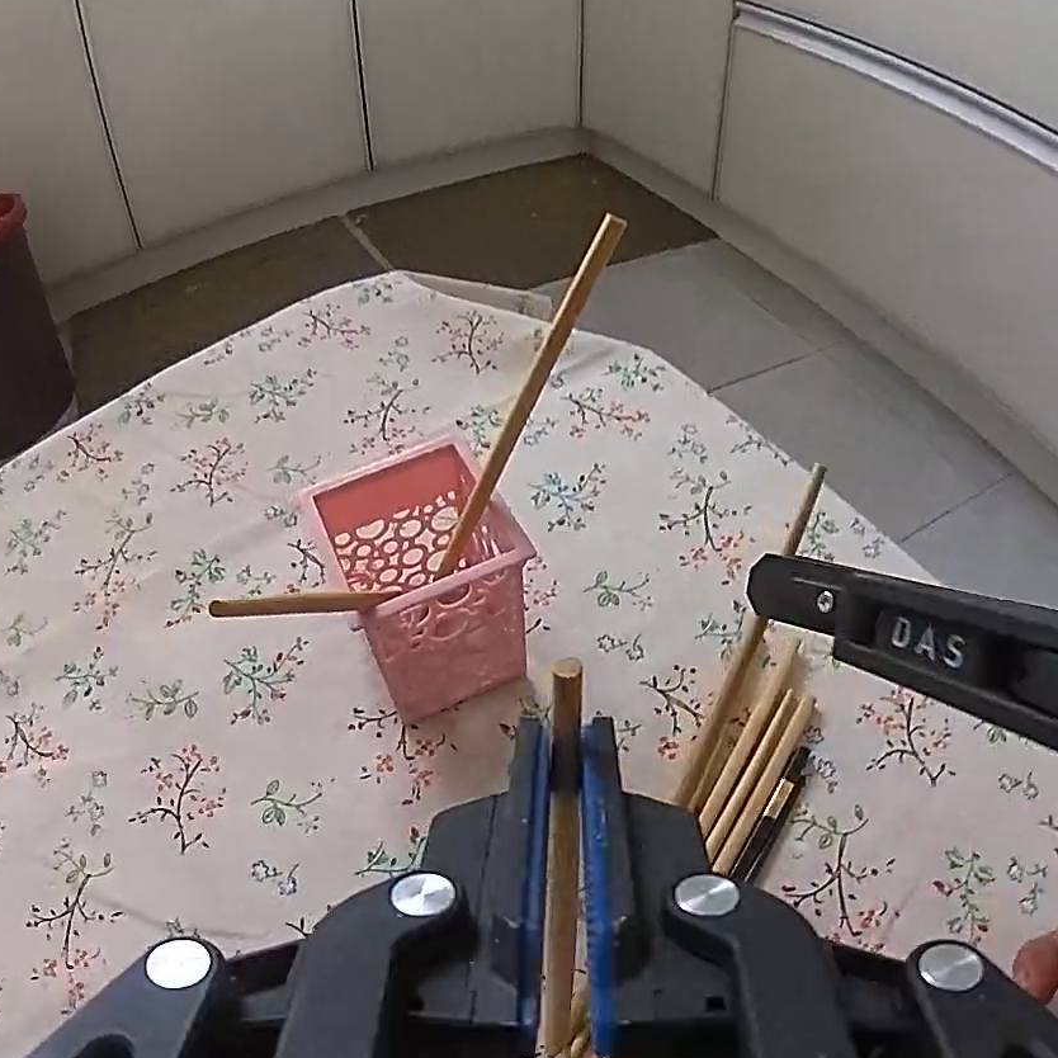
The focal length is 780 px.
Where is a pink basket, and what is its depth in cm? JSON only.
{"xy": [447, 640], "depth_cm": 32.8}
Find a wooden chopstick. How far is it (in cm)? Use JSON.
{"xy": [341, 605], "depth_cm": 25.9}
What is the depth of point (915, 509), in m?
0.815
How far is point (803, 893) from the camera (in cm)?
31.1
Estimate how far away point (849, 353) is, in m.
0.996
